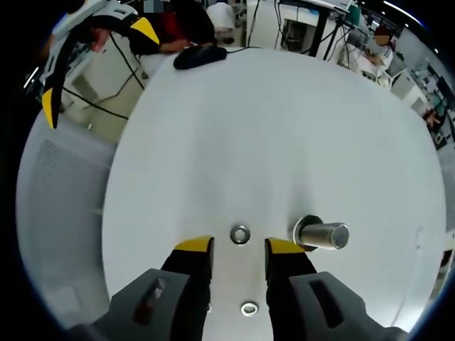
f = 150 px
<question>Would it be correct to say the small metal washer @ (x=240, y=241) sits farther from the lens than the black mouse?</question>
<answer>no</answer>
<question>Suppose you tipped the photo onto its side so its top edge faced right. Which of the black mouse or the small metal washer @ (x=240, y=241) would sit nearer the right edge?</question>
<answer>the black mouse</answer>
